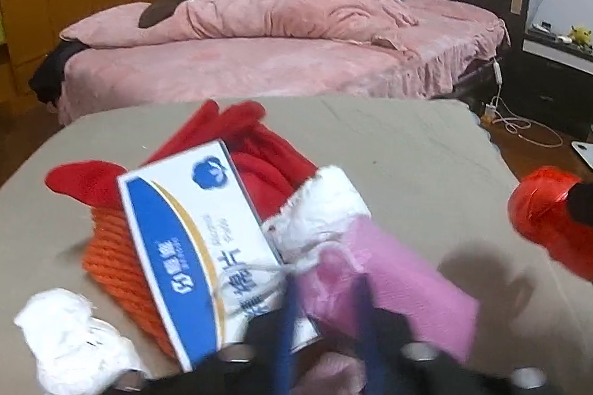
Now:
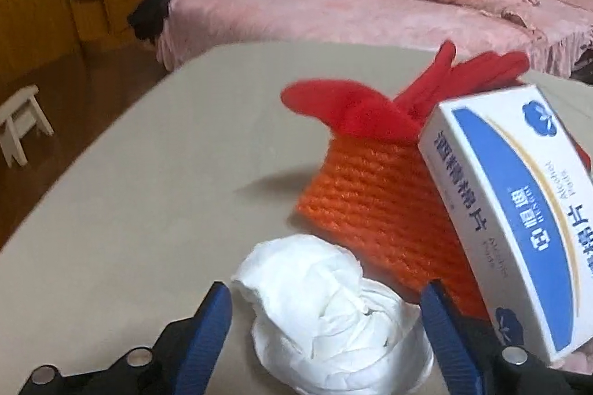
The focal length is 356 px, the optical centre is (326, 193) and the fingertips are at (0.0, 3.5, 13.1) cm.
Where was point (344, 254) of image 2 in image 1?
[82, 301]
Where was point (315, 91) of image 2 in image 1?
[62, 173]
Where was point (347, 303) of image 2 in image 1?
[77, 337]
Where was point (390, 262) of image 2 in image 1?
[129, 305]
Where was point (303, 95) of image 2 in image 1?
[59, 178]
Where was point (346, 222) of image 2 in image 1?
[108, 275]
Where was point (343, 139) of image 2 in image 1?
[96, 209]
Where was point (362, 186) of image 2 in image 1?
[115, 245]
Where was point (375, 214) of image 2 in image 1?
[123, 267]
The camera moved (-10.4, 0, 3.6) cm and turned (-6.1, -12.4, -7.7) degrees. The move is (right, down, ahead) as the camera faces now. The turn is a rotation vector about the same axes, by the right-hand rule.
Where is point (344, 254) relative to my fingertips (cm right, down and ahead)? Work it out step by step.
Same point in image 1: (82, 301)
Lens distortion: too large to triangulate
Depth ≈ 13.9 cm
Right of the camera = (x − centre x) × depth / focal length = (344 − 326) × 13.9 / 356 = 0.7 cm
Down from the camera = (y − centre y) × depth / focal length = (254 − 193) × 13.9 / 356 = 2.4 cm
From the fingertips = (right, down, depth) − fingertips = (0.7, 2.4, 13.9) − (0.0, 3.5, 13.1) = (0.7, -1.1, 0.8) cm
Between the fingers? maybe
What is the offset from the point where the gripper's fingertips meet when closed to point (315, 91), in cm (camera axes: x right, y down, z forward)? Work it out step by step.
Same point in image 1: (62, 173)
Lens distortion: too large to triangulate
Depth ≈ 15.9 cm
Right of the camera = (x − centre x) × depth / focal length = (315 − 326) × 15.9 / 356 = -0.5 cm
Down from the camera = (y − centre y) × depth / focal length = (91 − 193) × 15.9 / 356 = -4.6 cm
From the fingertips = (right, down, depth) − fingertips = (-0.5, -4.6, 15.9) − (0.0, 3.5, 13.1) = (-0.5, -8.1, 2.8) cm
Between the fingers? no
